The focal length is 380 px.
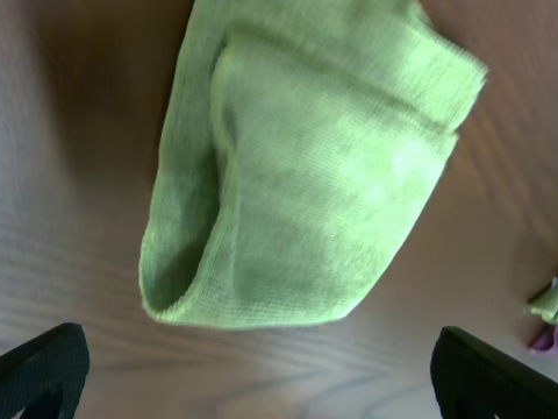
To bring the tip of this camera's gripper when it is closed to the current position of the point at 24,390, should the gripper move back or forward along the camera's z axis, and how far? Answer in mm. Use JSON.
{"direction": "back", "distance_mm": 25}

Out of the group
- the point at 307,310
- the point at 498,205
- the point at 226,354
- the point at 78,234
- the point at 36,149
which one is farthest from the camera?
the point at 498,205

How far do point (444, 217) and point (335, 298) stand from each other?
0.462ft

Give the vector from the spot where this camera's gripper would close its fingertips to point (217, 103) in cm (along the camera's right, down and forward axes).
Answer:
(-1.7, -7.6, 5.4)

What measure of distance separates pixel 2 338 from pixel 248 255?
0.116m

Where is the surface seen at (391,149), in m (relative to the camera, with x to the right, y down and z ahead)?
(0.057, -0.031, 0.198)

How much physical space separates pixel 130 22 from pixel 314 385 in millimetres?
287

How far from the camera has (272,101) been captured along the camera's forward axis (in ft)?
0.520

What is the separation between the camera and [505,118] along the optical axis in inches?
11.26

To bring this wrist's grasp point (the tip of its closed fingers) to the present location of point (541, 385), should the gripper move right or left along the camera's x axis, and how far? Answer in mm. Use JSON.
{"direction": "right", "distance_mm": 52}

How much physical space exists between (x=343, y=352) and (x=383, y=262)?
11.6 cm

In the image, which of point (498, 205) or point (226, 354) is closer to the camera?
point (226, 354)

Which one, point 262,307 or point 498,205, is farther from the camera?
point 498,205

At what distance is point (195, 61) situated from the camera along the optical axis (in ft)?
0.482

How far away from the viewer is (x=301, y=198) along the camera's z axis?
185mm

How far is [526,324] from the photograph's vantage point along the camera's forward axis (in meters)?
0.508

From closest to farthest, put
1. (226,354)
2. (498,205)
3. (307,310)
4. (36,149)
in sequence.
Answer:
(36,149), (307,310), (226,354), (498,205)

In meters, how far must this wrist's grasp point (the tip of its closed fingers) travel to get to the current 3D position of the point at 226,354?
0.159

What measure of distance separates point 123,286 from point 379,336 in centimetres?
23.1

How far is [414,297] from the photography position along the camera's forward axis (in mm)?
330

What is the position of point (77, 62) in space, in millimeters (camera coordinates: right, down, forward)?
(-73, -53, 132)

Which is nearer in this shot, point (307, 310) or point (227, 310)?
point (227, 310)

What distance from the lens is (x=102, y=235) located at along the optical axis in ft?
0.539

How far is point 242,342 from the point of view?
0.243 metres

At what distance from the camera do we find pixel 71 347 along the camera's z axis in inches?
3.43

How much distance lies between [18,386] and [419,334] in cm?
35.9

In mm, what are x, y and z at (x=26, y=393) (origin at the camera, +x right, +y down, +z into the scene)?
(-49, 36, 70)
